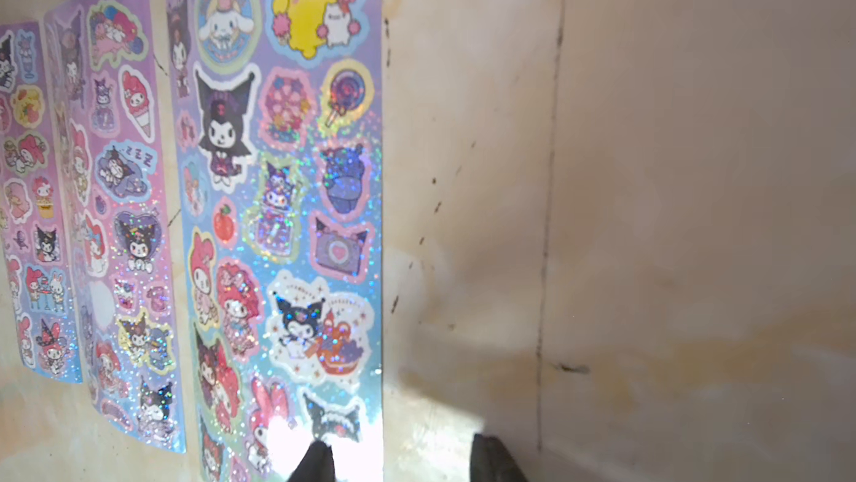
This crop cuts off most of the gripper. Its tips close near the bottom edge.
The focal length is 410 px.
in gripper frame, up/down to the thin lilac cartoon sticker sheet seen at column 6, row 47 in m?
Answer: up 0.071 meters
Camera distance of the thin lilac cartoon sticker sheet seen at column 6, row 47 in m?
Answer: roughly 0.201 meters
how far is the thin lilac cartoon sticker sheet seen at column 6, row 47 off the gripper centerline, left or right in m?
Answer: left 0.196 meters
